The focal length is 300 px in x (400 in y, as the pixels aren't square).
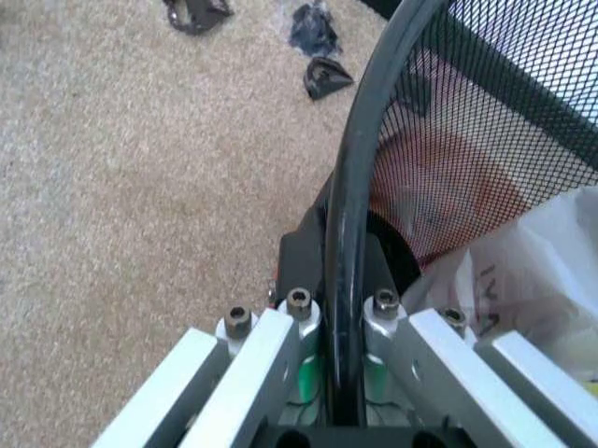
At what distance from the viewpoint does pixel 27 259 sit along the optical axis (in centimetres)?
26.3

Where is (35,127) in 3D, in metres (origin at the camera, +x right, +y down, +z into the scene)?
(-0.244, -0.070, 0.280)

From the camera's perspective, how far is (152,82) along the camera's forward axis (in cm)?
32.4

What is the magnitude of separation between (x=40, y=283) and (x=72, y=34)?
0.617 ft

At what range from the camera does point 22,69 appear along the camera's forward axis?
11.19 inches

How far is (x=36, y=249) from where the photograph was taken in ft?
0.88

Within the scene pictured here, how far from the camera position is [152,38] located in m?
0.33

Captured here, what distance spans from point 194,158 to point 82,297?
144mm

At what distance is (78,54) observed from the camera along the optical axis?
0.994ft

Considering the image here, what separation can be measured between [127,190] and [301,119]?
0.20 meters

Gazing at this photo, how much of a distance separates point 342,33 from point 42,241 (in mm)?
387

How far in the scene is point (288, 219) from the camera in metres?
0.35

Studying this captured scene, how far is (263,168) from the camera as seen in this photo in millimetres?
352

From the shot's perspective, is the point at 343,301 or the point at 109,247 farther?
the point at 109,247

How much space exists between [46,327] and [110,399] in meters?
0.07

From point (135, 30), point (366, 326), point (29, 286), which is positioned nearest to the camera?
point (366, 326)

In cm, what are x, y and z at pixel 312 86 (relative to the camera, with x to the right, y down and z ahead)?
(1.9, -13.4, 38.6)

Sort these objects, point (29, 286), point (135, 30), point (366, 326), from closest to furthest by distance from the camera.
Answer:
1. point (366, 326)
2. point (29, 286)
3. point (135, 30)

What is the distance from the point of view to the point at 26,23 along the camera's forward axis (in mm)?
292

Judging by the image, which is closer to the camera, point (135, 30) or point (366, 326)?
point (366, 326)

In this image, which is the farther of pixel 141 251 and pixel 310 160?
pixel 310 160

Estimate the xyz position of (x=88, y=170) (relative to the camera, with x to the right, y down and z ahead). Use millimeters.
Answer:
(-202, -41, 290)

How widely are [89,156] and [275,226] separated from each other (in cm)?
19.2
